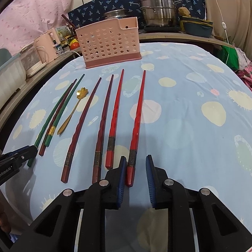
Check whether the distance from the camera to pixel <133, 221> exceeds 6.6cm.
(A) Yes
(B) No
A
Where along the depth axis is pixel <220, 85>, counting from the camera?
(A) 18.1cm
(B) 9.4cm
A
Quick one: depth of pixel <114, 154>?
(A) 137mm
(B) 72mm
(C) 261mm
A
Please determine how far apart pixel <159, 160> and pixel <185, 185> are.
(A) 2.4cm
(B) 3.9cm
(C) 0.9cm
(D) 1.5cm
B
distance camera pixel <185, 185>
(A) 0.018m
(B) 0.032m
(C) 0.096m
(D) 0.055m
C
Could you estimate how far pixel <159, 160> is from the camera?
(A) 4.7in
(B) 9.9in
A
